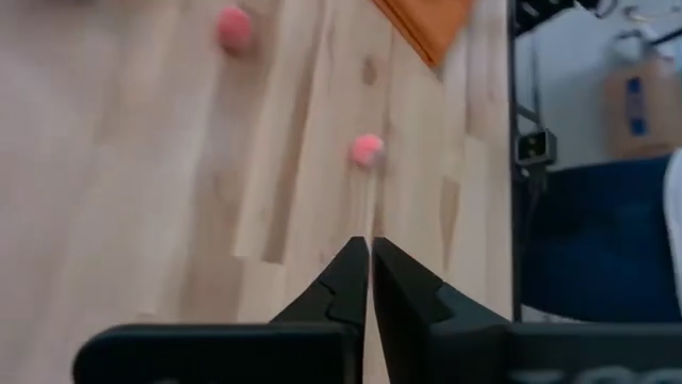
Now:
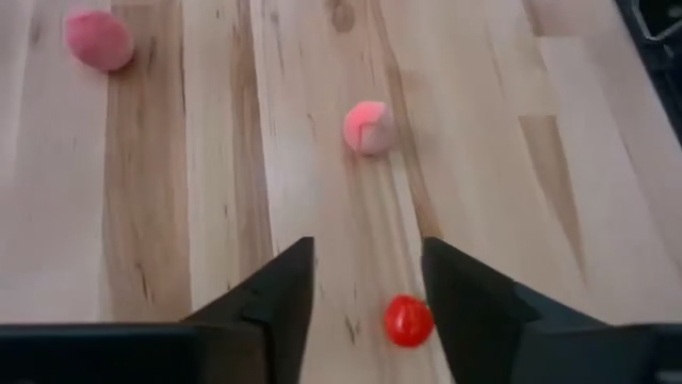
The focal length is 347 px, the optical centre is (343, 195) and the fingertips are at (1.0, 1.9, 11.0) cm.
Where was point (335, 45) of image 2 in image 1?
[360, 90]
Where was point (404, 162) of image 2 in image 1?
[376, 178]
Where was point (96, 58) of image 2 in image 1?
[228, 39]
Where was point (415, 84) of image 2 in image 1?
[395, 135]
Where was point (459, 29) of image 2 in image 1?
[429, 111]
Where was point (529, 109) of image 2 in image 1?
[448, 174]
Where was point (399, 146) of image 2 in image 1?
[376, 167]
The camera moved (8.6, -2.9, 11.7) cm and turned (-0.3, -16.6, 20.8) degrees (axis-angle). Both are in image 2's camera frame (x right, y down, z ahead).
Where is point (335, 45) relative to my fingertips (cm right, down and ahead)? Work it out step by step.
Same point in image 1: (360, 90)
Lens distortion: small
Corrected for the turn = (360, 90) rotated by (0.3, 16.6, -20.8) degrees = (421, 66)
Parallax in x = 421 - 335 = 86 px
Pixels from centre = 421 - 343 = 78 px
Depth = (focal length * move right - pixels from centre * move ahead) / parallax = (347 * 8.6 - 78 * 11.7) / 86 = (2984.2 - 912.6) / 86 = 2071.6 / 86 = 24.1 cm
Right of the camera = (x - centre x) * depth / focal length = (335 - 343) * 24.1 / 347 = -0.6 cm
Down from the camera = (y - centre y) * depth / focal length = (45 - 195) * 24.1 / 347 = -10.4 cm
Offset = (right, down, depth) - fingertips = (-0.6, -10.4, 24.1) - (1.0, 1.9, 11.0) = (-1.6, -12.3, 13.1) cm
Would closing now pinch that exact spot? no
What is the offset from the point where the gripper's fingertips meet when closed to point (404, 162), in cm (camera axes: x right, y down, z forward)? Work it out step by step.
Same point in image 1: (376, 178)
Lens distortion: small
Corrected for the turn = (376, 178) rotated by (0.3, 16.6, -20.8) degrees = (472, 145)
Parallax in x = 472 - 404 = 68 px
Pixels from centre = 472 - 343 = 129 px
Depth = (focal length * move right - pixels from centre * move ahead) / parallax = (347 * 8.6 - 129 * 11.7) / 68 = (2984.2 - 1509.3) / 68 = 1474.9 / 68 = 21.7 cm
Right of the camera = (x - centre x) * depth / focal length = (404 - 343) * 21.7 / 347 = 3.8 cm
Down from the camera = (y - centre y) * depth / focal length = (162 - 195) * 21.7 / 347 = -2.1 cm
Offset = (right, down, depth) - fingertips = (3.8, -2.1, 21.7) - (1.0, 1.9, 11.0) = (2.8, -4.0, 10.7) cm
Would closing now pinch that exact spot? no
